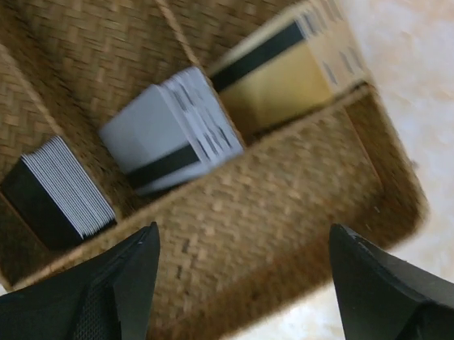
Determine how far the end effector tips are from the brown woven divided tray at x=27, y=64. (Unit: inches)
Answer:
6.8 inches.
